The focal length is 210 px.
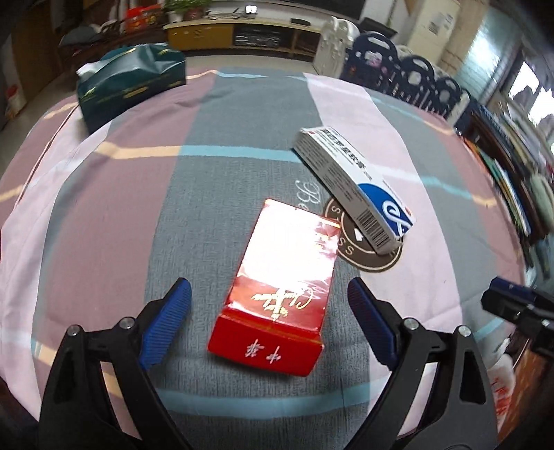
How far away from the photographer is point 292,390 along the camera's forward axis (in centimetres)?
10.2

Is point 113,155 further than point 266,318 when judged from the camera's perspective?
Yes

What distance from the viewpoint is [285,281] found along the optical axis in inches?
4.43

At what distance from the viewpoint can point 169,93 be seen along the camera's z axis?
0.227 metres

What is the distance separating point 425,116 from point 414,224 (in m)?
0.387

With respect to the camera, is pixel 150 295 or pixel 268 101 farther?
pixel 268 101

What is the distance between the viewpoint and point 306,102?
0.265 metres

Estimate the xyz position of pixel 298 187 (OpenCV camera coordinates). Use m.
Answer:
(0.026, -0.031, 0.182)

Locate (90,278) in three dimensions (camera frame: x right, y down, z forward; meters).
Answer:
(-0.135, 0.043, 0.114)

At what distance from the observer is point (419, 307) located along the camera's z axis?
0.137 metres

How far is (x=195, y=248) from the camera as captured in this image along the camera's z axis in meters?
0.142

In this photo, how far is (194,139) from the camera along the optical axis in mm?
196

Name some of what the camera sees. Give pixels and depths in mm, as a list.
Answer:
- red box [284, 277]: 114 mm
- striped tablecloth [104, 215]: 142 mm
- dark green tissue pack [132, 83]: 184 mm

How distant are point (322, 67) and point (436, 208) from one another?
1.799 metres

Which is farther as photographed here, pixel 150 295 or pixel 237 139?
pixel 237 139

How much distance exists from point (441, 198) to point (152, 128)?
368 mm

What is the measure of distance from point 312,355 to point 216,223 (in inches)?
4.33

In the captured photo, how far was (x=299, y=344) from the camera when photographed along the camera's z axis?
9.2 centimetres
